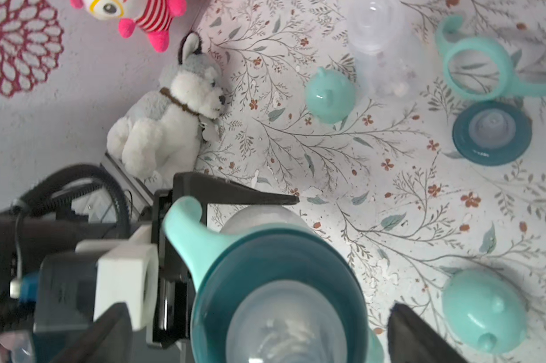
* **the grey-and-white plush dog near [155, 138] ahead of fingertips along the gripper's pointing direction:** 37 cm.
* **the grey-and-white plush dog offset left or right of the jaws:** Left by 17 cm.
